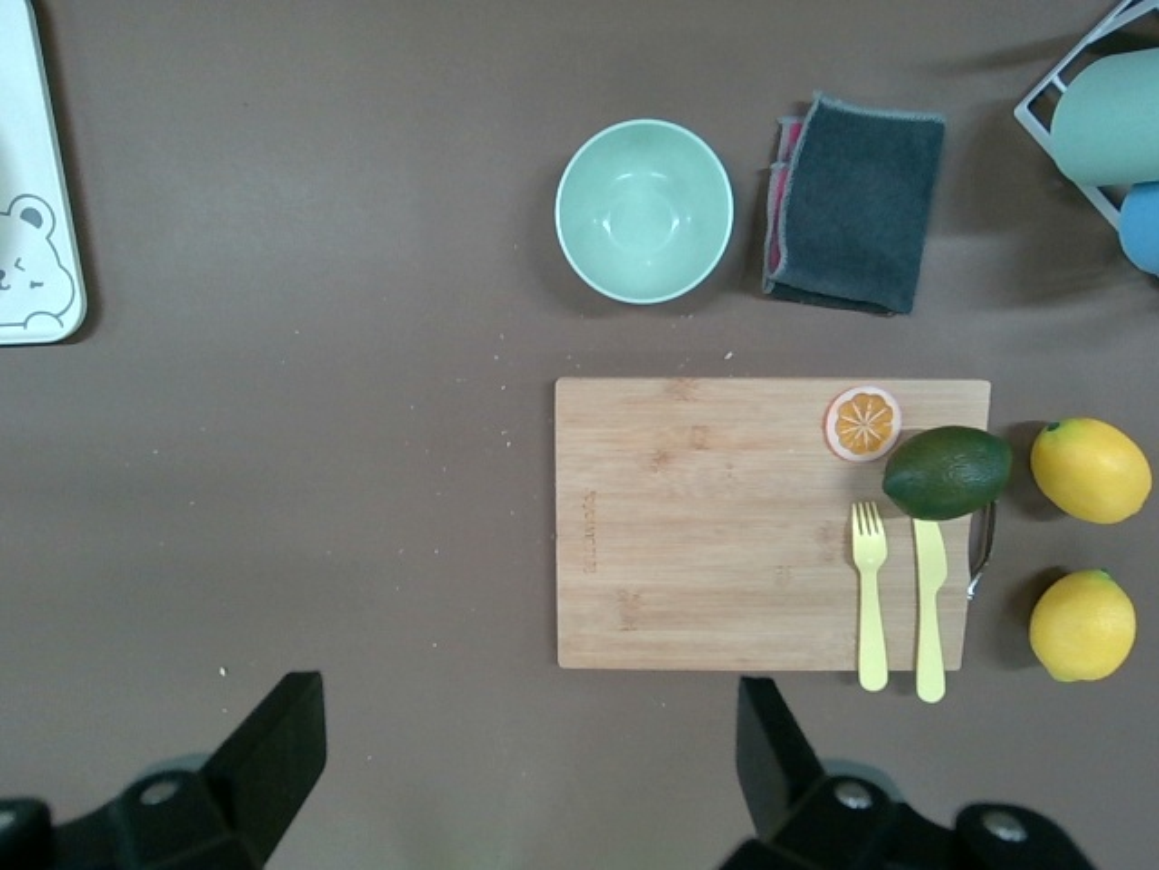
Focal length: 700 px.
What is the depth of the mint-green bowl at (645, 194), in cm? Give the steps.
Physical span ≈ 12.2 cm
Edges: (644, 120), (644, 303)
Span in pixels = 303 − 120 = 183 px
Distance = focal length × physical span / span in pixels = 700 × 12.2 / 183 = 46.7 cm
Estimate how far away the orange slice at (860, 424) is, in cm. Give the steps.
Physical span ≈ 5.7 cm
Edges: (824, 424), (900, 424)
Span in pixels = 900 − 824 = 76 px
Distance = focal length × physical span / span in pixels = 700 × 5.7 / 76 = 52.5 cm
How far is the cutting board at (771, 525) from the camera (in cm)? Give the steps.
Physical span ≈ 27.5 cm
Edges: (556, 525), (909, 525)
Span in pixels = 909 − 556 = 353 px
Distance = focal length × physical span / span in pixels = 700 × 27.5 / 353 = 54.5 cm
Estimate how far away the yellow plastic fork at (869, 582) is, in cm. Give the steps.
Physical span ≈ 15.5 cm
Edges: (869, 502), (869, 689)
Span in pixels = 689 − 502 = 187 px
Distance = focal length × physical span / span in pixels = 700 × 15.5 / 187 = 58.0 cm
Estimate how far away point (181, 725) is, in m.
0.610
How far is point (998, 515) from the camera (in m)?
0.553
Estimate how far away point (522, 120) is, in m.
0.515
